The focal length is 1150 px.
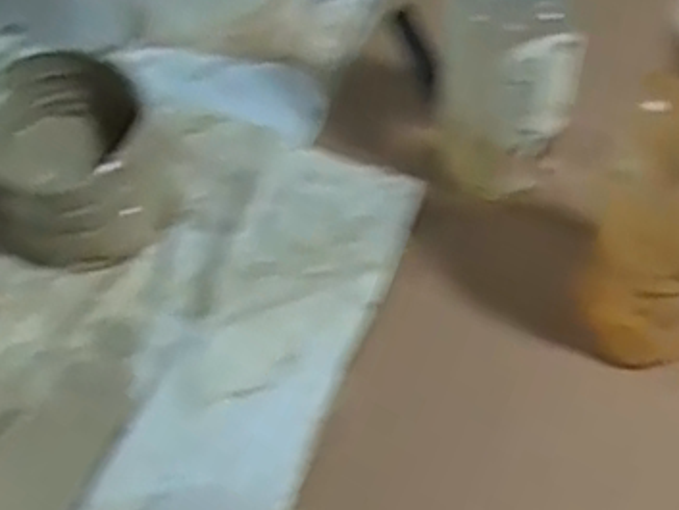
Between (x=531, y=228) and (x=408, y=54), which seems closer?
(x=531, y=228)

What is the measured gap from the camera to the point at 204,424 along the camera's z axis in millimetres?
545

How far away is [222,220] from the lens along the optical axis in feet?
2.029

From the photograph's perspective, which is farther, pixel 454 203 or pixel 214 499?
pixel 454 203

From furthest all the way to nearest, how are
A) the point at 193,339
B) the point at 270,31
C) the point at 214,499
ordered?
the point at 270,31
the point at 193,339
the point at 214,499

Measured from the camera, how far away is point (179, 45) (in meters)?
0.734

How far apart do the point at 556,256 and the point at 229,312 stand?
0.168 metres

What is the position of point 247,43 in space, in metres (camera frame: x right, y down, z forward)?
(-0.054, -0.125, 0.678)

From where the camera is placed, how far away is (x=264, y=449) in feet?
1.772

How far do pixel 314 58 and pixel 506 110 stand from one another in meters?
0.171

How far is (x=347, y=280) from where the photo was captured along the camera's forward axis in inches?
22.91

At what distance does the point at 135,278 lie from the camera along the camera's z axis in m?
0.612

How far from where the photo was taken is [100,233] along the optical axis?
602mm

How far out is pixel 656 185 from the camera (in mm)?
455

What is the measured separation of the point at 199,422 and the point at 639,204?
0.743 ft

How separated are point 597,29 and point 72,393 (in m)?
0.320

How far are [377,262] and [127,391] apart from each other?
137 millimetres

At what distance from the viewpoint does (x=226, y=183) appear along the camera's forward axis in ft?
2.060

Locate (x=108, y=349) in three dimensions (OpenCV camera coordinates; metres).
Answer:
(-0.114, 0.046, 0.586)

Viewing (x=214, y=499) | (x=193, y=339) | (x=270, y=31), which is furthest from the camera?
(x=270, y=31)

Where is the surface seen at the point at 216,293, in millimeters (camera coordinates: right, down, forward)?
(-61, 19, 588)

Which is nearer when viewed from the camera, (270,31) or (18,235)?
(18,235)

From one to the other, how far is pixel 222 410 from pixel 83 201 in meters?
0.126
